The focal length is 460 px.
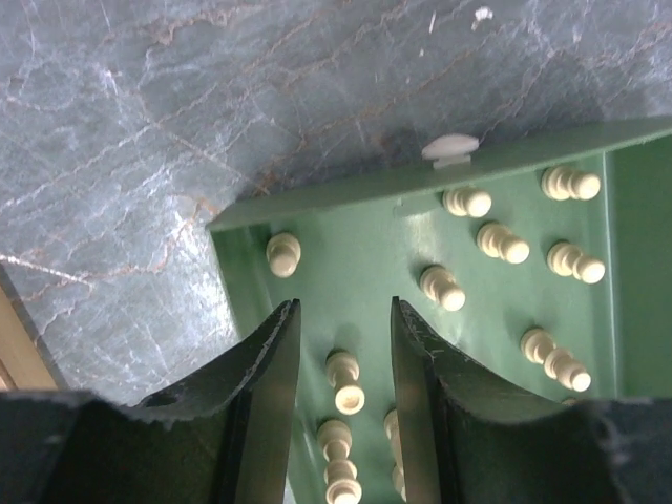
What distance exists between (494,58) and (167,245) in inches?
6.66

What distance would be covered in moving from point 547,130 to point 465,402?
184mm

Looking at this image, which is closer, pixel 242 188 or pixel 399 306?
pixel 399 306

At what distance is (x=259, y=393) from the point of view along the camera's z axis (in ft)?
0.254

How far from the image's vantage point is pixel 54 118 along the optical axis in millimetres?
189

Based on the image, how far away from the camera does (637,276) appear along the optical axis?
8.34 inches

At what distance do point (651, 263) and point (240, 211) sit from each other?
0.182 m

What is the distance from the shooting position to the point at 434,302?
22.4 centimetres

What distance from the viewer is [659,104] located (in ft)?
0.700

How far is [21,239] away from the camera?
0.199 metres

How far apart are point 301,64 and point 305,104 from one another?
1.6 cm

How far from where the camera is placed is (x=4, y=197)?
0.637 feet

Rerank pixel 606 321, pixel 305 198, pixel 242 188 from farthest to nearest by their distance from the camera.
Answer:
pixel 606 321
pixel 242 188
pixel 305 198

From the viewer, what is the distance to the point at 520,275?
225mm

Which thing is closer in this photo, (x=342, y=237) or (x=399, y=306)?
(x=399, y=306)

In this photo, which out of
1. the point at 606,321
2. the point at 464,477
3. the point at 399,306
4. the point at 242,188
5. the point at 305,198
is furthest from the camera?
the point at 606,321

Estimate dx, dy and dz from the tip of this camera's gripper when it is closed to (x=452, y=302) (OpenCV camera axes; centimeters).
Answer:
(4.7, 0.3, 4.7)

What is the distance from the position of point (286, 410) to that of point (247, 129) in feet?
0.432

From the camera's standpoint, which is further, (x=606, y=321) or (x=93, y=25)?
(x=606, y=321)

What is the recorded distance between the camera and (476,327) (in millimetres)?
230

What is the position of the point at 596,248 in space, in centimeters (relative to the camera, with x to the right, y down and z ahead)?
(13.4, -0.2, 22.7)

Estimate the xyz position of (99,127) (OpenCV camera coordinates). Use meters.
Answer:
(-0.099, -0.052, 0.192)

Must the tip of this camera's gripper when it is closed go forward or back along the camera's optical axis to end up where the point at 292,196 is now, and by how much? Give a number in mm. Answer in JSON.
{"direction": "forward", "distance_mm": 32}

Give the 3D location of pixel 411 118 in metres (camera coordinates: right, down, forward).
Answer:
(0.034, -0.060, 0.204)

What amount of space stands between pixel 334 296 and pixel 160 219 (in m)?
0.086

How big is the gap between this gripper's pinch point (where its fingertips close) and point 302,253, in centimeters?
6.7

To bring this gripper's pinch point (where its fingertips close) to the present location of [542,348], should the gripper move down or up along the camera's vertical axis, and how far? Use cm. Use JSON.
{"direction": "down", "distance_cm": 2.9}
